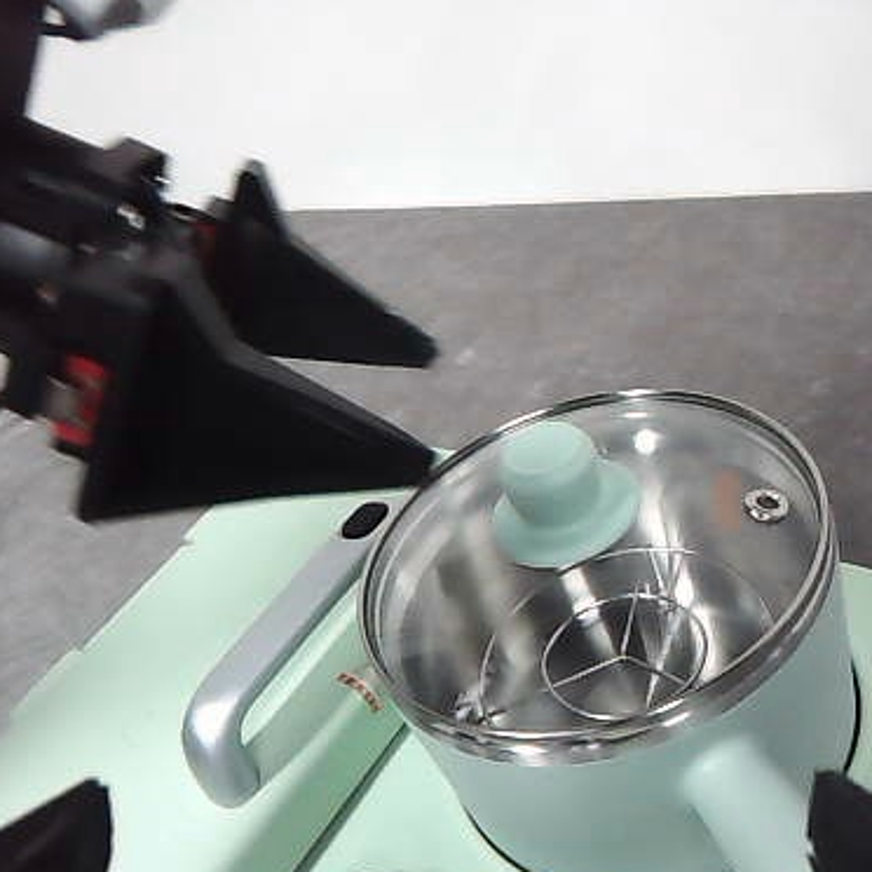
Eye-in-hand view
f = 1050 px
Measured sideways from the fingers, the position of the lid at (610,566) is 4.9 cm to the right.
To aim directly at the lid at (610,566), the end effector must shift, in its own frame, down.
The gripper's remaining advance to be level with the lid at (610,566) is 21.8 cm.
